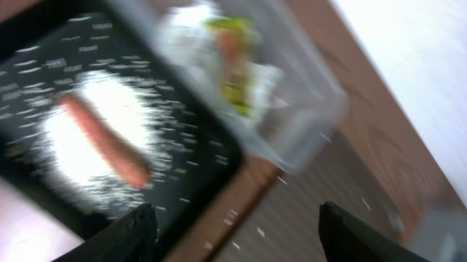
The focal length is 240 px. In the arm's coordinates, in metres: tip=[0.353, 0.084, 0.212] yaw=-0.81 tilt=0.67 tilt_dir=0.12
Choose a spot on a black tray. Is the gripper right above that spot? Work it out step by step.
Black tray: at (31, 28)
Going straight down, the gripper lands at: (158, 167)
Offset right in the image: about -0.133 m
Offset up in the image: about 0.149 m
Image right, in the arm's axes = (cos(yaw), sin(yaw)) = (cos(-0.81), sin(-0.81)) = (0.689, -0.724)
Image up, in the arm's axes = (-sin(yaw), cos(yaw)) = (0.724, 0.689)
Move = offset right * image right + offset up * image up = -0.133 * (0.689, -0.724) + 0.149 * (0.724, 0.689) = (0.016, 0.199) m
Target = tip + move = (0.353, 0.084) + (0.016, 0.199) = (0.369, 0.283) m
Length of the move = sqrt(0.016^2 + 0.199^2) = 0.200 m
Lined up (within 0.02 m)? 0.200 >= 0.02, so no
